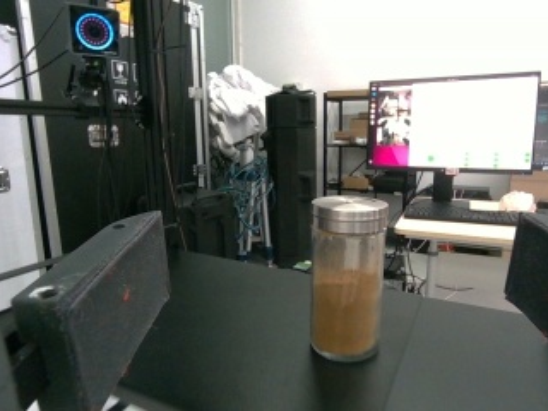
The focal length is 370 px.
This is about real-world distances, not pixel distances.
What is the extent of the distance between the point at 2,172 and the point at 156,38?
0.929 m

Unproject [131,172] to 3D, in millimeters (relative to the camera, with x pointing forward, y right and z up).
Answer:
(2055, -763, 180)

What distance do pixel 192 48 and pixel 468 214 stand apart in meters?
1.989

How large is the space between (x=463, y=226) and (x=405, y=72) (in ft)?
6.848

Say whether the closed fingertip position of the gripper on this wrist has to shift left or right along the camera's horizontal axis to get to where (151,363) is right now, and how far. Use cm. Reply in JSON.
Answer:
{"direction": "left", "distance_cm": 9.6}

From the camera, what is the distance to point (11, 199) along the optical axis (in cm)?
168.8

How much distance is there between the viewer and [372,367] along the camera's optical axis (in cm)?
23.1

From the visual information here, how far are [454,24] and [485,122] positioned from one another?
1806mm

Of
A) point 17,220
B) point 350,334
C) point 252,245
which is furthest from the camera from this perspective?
point 252,245

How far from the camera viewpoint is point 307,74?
3.313 meters

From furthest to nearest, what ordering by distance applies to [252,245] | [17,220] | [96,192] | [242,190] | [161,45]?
1. [252,245]
2. [242,190]
3. [96,192]
4. [17,220]
5. [161,45]

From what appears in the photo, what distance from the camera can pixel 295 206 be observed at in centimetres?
248.1

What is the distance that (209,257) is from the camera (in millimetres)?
453

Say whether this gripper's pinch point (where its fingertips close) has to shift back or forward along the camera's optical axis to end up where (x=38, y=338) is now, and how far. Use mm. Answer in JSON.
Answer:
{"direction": "back", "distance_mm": 52}

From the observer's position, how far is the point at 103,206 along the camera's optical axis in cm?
198.9

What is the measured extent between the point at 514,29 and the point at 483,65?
11.36 inches

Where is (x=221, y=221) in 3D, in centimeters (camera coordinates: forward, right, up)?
(216.0, -29.5, -9.3)

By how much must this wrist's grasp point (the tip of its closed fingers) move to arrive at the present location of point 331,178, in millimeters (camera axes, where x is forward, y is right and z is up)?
(3280, 513, 250)

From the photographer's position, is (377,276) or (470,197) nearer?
(377,276)

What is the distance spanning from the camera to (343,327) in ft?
0.762

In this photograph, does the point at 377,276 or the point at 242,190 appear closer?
the point at 377,276

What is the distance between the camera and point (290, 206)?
2.490 metres

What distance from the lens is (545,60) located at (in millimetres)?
2394

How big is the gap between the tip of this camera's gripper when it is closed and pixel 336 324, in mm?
142

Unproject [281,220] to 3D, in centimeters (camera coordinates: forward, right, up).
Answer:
(251.8, 5.6, -9.8)

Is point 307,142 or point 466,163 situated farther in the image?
point 307,142

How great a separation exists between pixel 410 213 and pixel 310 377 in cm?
121.5
